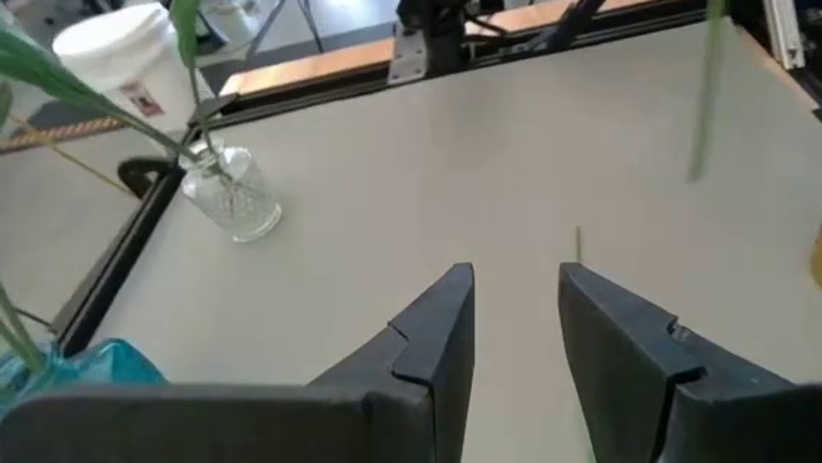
Prompt: How far would my fingertips travel in a straight line to get to the blue vase? I need it in cm. Digits only.
Response: 32.3

